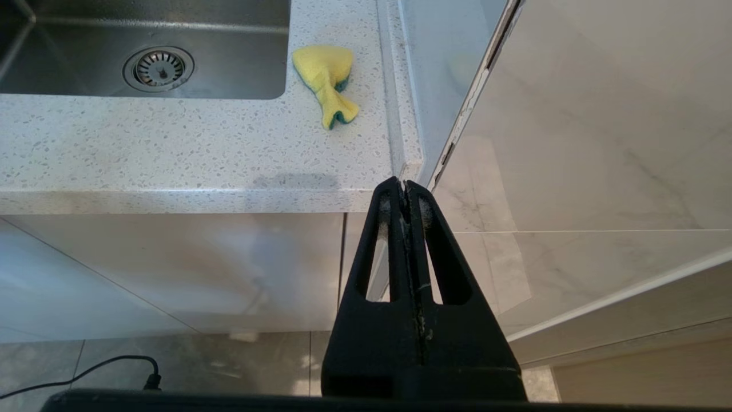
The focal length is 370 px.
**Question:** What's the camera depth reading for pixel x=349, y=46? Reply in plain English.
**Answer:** Pixel x=349, y=46 is at a depth of 15.0 in.

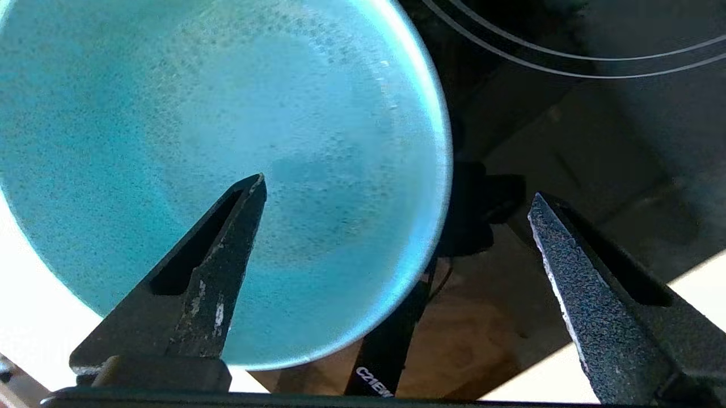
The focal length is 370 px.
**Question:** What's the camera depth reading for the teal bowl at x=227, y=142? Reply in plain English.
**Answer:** The teal bowl at x=227, y=142 is at a depth of 6.1 in.

